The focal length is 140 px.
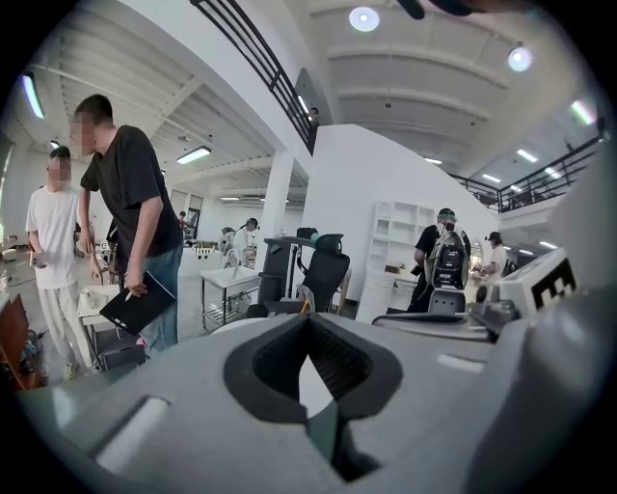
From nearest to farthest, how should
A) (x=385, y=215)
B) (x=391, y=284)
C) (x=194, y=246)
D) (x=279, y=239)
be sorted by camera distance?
1. (x=279, y=239)
2. (x=391, y=284)
3. (x=385, y=215)
4. (x=194, y=246)

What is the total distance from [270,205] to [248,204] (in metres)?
3.610

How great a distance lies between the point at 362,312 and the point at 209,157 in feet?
14.395

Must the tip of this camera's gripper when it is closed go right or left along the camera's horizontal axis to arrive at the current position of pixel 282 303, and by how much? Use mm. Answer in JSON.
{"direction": "left", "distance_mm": 145}

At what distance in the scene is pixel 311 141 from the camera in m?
2.956

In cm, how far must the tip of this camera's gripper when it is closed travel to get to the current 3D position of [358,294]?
264.9

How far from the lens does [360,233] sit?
2.487m

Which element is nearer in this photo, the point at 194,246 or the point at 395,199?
the point at 395,199

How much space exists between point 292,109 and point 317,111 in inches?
39.27

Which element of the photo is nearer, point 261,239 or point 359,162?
point 261,239

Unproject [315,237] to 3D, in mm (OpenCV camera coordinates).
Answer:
(83, -82, 1650)

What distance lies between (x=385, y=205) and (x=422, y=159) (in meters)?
1.373

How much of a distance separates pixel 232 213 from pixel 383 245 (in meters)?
5.168

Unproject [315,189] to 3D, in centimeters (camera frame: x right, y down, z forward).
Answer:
(14.6, -111.7, 282.1)

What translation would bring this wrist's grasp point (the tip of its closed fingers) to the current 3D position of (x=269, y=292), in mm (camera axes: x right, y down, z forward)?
(-398, 426, 1282)

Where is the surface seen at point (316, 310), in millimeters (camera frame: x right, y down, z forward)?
(59, 465, 985)

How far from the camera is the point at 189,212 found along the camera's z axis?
179.85 inches

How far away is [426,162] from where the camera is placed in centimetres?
213.8

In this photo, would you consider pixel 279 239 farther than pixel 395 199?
No

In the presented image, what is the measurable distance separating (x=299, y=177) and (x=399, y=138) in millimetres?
5714

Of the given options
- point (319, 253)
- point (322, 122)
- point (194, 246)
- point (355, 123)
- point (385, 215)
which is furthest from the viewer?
point (355, 123)

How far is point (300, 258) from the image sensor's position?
1382 millimetres

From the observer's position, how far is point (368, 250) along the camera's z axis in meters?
2.421

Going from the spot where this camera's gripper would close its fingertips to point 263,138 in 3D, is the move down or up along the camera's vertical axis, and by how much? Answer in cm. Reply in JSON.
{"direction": "up", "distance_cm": 180.2}

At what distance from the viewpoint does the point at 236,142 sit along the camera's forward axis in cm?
215.0

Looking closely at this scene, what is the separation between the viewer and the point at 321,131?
284.8 centimetres

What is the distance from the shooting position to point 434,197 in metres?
2.104
